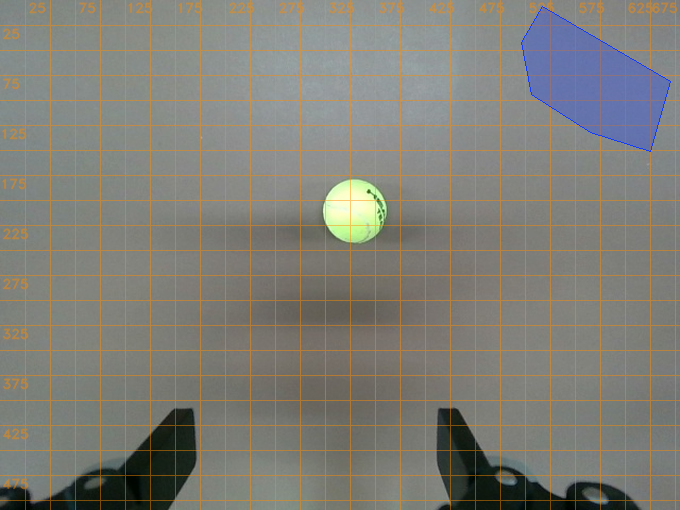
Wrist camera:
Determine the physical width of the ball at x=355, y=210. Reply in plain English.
Something like 6.6 cm.

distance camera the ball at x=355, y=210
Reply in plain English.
About 40.6 cm.

